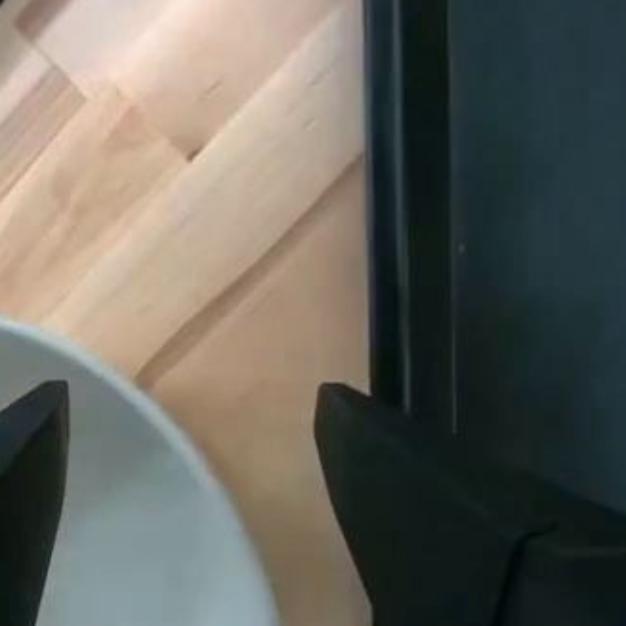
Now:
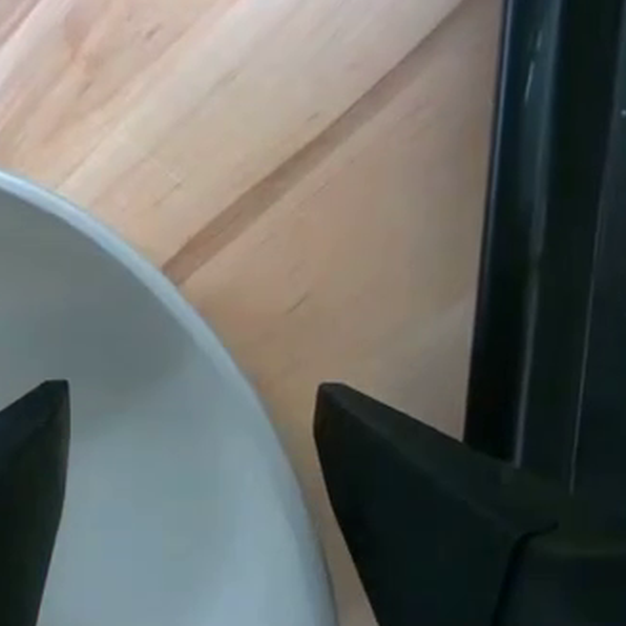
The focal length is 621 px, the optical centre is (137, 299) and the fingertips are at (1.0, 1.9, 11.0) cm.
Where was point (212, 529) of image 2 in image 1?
[191, 583]
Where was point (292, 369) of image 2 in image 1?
[245, 448]
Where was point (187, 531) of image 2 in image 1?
[172, 587]
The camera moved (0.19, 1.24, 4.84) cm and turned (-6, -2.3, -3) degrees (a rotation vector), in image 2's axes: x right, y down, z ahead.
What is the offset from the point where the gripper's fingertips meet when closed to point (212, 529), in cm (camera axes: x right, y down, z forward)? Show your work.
Match in image 1: (191, 583)
Lens distortion: small
Corrected for the turn = (191, 583) rotated by (6, 2.3, 3) degrees = (201, 512)
Shift in y = 512 - 529 = -17 px
Pixels from centre = 512 - 299 = 213 px
Depth = (focal length × move down - pixels from centre × move ahead) / shift = (621 × 1.24 - 213 × 4.84) / (-17) = (770.04 - 1030.92) / (-17) = -260.88 / (-17) = 15.3 cm
Right of the camera = (x - centre x) × depth / focal length = (212 - 137) × 15.3 / 621 = 1.8 cm
Down from the camera = (y - centre y) × depth / focal length = (529 - 299) × 15.3 / 621 = 5.7 cm
Offset = (right, down, depth) - fingertips = (1.8, 5.7, 15.3) - (1.0, 1.9, 11.0) = (0.8, 3.8, 4.3) cm
Between the fingers? no
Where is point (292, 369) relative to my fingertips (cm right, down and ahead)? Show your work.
Match in image 1: (245, 448)
Lens distortion: small
Corrected for the turn = (245, 448) rotated by (6, 2.3, 3) degrees = (262, 388)
Shift in x = 262 - 292 = -30 px
Pixels from centre = 262 - 137 = 125 px
Depth = (focal length × move right - pixels from centre × move ahead) / shift = (621 × 0.19 - 125 × 4.84) / (-30) = (117.99 - 605) / (-30) = -487.01 / (-30) = 16.2 cm
Right of the camera = (x - centre x) × depth / focal length = (292 - 137) × 16.2 / 621 = 4.0 cm
Down from the camera = (y - centre y) × depth / focal length = (369 - 299) × 16.2 / 621 = 1.8 cm
Offset = (right, down, depth) - fingertips = (4.0, 1.8, 16.2) - (1.0, 1.9, 11.0) = (3.0, -0.1, 5.2) cm
Between the fingers? no
